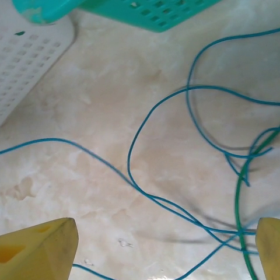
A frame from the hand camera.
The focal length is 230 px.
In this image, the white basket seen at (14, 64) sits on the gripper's left.
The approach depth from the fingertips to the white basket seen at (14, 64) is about 16cm.
